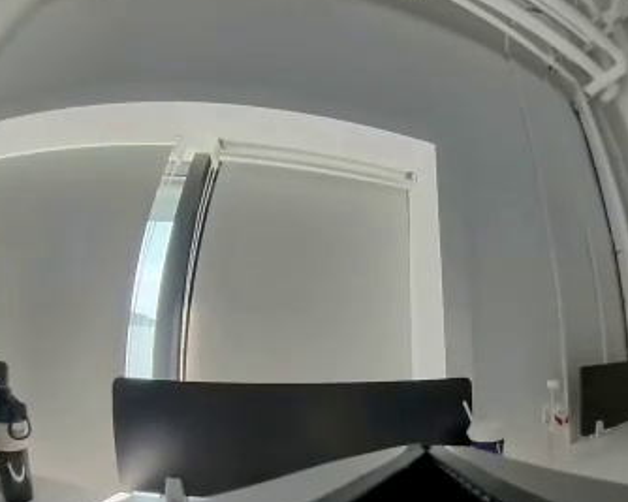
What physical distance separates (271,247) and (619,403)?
135.6cm

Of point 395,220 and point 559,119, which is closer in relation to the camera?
point 395,220

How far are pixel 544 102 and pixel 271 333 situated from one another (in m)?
1.93

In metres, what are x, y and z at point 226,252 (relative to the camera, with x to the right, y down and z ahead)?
(-0.277, 0.002, 0.957)

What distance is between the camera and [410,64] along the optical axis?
115.6 centimetres

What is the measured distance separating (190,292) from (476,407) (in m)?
0.91

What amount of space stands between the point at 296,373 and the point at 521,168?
1.21 meters

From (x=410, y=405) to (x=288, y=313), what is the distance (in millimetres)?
476

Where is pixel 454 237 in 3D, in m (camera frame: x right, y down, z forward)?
(0.416, -0.053, 0.795)

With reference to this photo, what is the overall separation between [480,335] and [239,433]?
2.227ft

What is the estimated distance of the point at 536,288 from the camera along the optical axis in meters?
0.78

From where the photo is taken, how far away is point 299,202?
104.5 centimetres

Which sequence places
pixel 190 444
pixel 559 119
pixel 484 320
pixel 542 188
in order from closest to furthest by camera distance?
pixel 190 444 → pixel 484 320 → pixel 542 188 → pixel 559 119

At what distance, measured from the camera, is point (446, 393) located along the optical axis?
21.20 inches

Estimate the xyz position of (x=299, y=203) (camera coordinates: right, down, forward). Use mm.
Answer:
(-51, -163, 1041)

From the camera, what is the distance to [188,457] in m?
0.50

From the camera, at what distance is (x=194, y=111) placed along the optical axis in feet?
3.15

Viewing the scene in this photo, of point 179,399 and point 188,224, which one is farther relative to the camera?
point 188,224

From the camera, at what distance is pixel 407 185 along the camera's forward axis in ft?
3.61

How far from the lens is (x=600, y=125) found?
1251 mm

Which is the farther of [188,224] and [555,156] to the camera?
[555,156]

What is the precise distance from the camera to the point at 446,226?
0.81 m

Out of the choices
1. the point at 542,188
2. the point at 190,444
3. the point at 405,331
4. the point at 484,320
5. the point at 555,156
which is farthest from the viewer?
the point at 555,156
